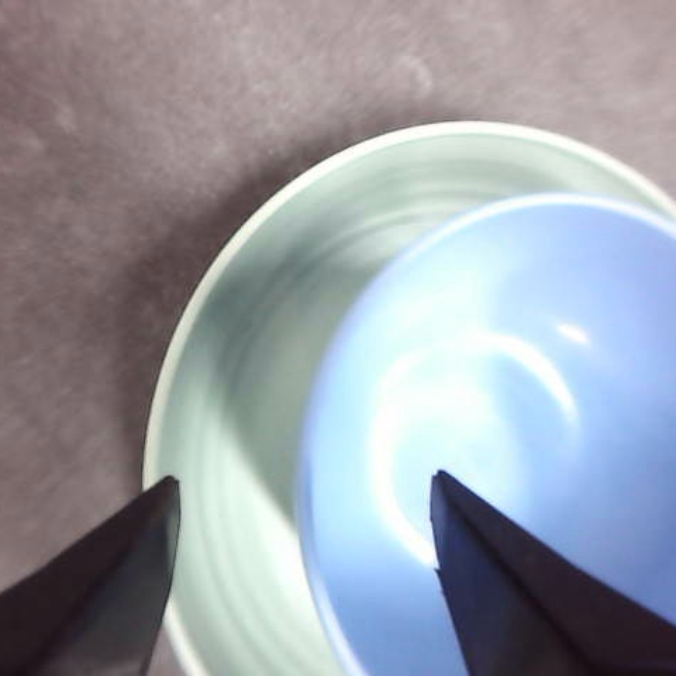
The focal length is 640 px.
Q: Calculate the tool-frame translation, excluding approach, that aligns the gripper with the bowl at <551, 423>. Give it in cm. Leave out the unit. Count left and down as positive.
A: (-7.8, 2.7)
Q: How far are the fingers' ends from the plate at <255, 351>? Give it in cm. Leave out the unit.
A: 7.2
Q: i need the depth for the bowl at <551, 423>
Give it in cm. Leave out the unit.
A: 20.8
